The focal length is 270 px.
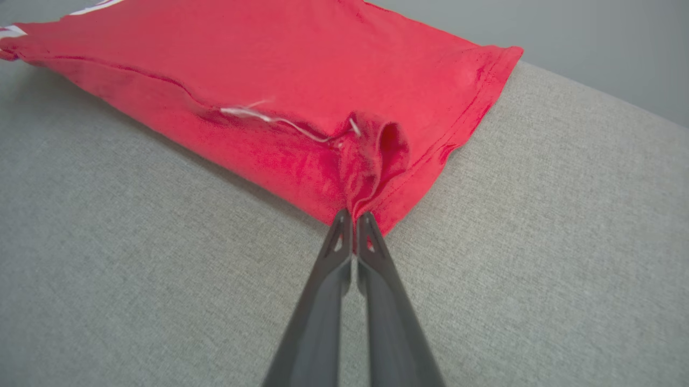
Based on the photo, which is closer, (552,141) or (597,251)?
(597,251)

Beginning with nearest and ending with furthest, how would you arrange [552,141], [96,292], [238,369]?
[238,369], [96,292], [552,141]

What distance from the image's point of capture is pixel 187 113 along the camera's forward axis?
0.20m

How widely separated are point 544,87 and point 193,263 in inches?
13.23

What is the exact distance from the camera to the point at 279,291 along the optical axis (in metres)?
0.17

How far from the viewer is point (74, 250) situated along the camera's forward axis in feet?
0.60

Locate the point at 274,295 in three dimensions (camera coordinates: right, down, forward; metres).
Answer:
(-0.042, 0.064, 0.164)

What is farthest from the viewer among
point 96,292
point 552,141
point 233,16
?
point 233,16

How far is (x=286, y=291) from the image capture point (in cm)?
16.4

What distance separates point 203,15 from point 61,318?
279 mm

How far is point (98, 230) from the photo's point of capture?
7.35 inches

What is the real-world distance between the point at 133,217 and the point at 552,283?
11.33 inches

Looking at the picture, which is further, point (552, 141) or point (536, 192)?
point (552, 141)

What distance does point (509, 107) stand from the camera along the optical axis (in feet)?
0.75

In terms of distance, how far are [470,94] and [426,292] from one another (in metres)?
0.16

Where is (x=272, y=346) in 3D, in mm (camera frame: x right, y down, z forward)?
(-41, 90, 153)

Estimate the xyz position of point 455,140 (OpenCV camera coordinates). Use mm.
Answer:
(85, -40, 198)

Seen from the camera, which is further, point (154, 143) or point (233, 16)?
point (233, 16)

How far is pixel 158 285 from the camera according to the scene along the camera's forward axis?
17.0 cm

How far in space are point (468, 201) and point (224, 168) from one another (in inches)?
7.11

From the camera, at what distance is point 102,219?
19.0 centimetres

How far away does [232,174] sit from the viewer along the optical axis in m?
0.20

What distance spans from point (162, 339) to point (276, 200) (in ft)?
0.36
